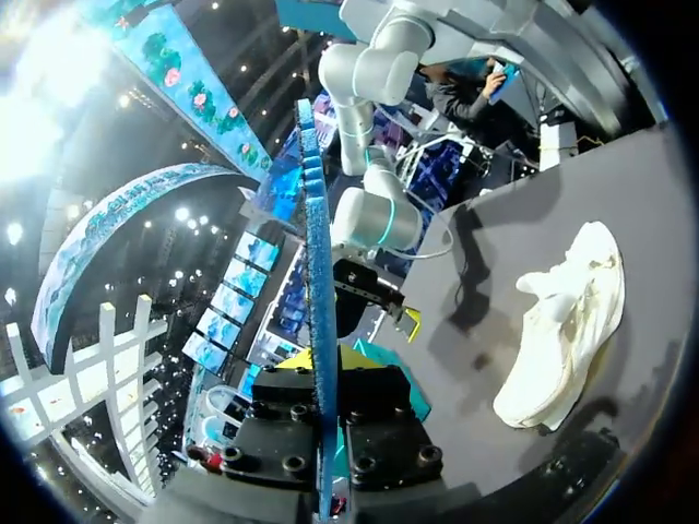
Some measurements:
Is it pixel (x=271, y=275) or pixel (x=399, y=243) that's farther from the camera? pixel (x=271, y=275)
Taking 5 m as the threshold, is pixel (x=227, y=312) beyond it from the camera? yep
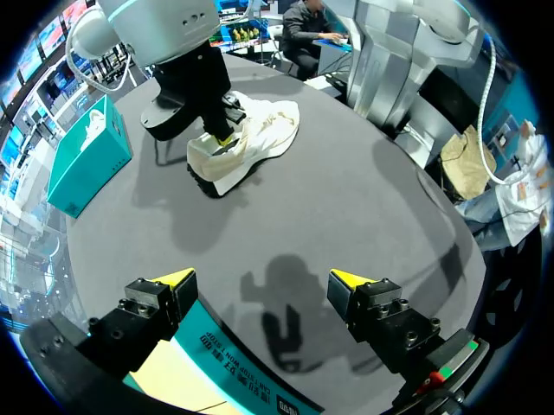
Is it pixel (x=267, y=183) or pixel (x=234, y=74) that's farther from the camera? pixel (x=234, y=74)
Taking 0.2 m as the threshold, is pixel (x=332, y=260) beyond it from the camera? yep
